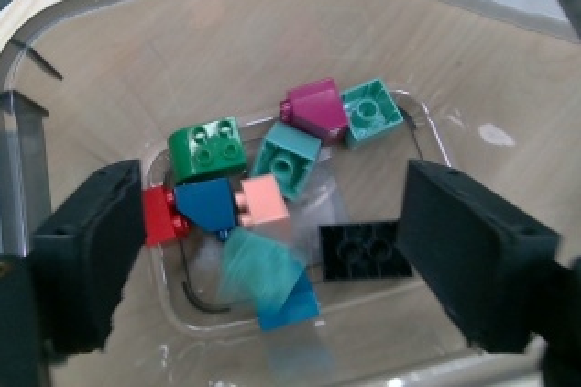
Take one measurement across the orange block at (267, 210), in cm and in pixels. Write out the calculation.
Actual size ≈ 2.6 cm
Edges: (239, 217), (284, 207)
Size in the image = √((284 − 239)² + (217 − 207)²) = 46 px
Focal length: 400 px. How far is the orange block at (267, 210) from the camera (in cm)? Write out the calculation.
Depth = focal length × actual size / size in the image = 400 × 2.6 / 46 = 22.6 cm
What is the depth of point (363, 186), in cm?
25.7
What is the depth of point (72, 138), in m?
0.18
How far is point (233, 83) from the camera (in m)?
0.26
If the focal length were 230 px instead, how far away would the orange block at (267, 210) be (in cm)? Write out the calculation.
Depth = focal length × actual size / size in the image = 230 × 2.6 / 46 = 13.0 cm
